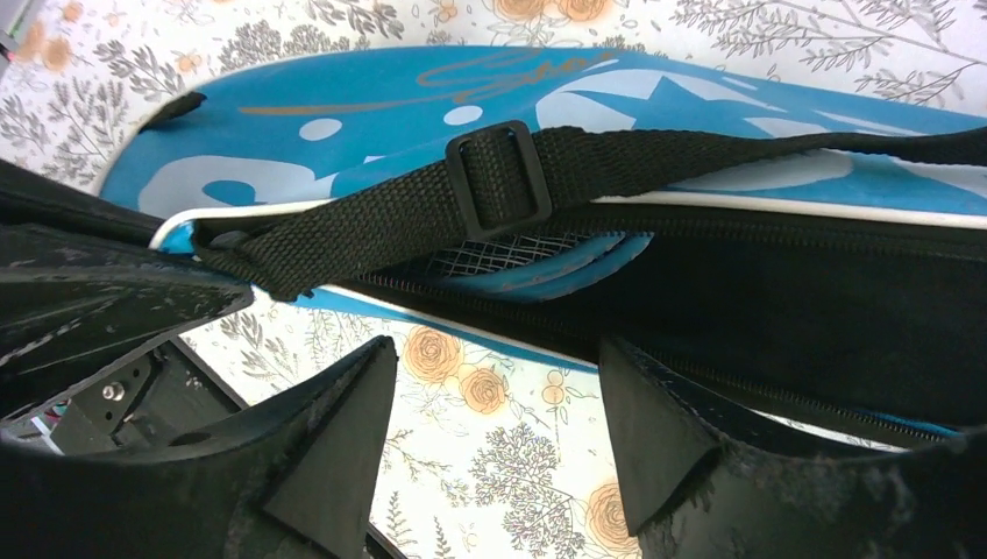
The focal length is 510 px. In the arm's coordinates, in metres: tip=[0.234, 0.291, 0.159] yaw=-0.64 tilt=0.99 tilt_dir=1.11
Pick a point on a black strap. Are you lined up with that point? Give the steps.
Black strap: at (516, 175)
Where the gripper would land if lowered straight down: (501, 346)
Offset right in the image ≈ 0.016 m
Offset up in the image ≈ 0.039 m
Image right, in the arm's axes = (cos(yaw), sin(yaw)) = (cos(-0.64), sin(-0.64)) = (0.802, -0.597)
Image up, in the arm's axes = (-sin(yaw), cos(yaw)) = (0.597, 0.802)
Move = offset right × image right + offset up × image up = 0.016 × (0.802, -0.597) + 0.039 × (0.597, 0.802) = (0.036, 0.022) m
Goal = tip + move = (0.234, 0.291) + (0.036, 0.022) = (0.270, 0.313) m
Length of the move = √(0.036² + 0.022²) = 0.042 m
Lined up (within 0.02 m)? 0.042 ≥ 0.02, so no
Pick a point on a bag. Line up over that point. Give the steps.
Bag: at (662, 179)
Where the gripper would land if lowered straight down: (501, 346)
Offset right in the image ≈ 0.048 m
Offset up in the image ≈ 0.038 m
Image right, in the arm's axes = (cos(yaw), sin(yaw)) = (cos(-0.64), sin(-0.64)) = (0.802, -0.597)
Image up, in the arm's axes = (-sin(yaw), cos(yaw)) = (0.597, 0.802)
Move = offset right × image right + offset up × image up = 0.048 × (0.802, -0.597) + 0.038 × (0.597, 0.802) = (0.061, 0.002) m
Goal = tip + move = (0.234, 0.291) + (0.061, 0.002) = (0.295, 0.293) m
Length of the move = √(0.061² + 0.002²) = 0.061 m
Already lined up (within 0.02 m)? 0.061 ≥ 0.02, so no
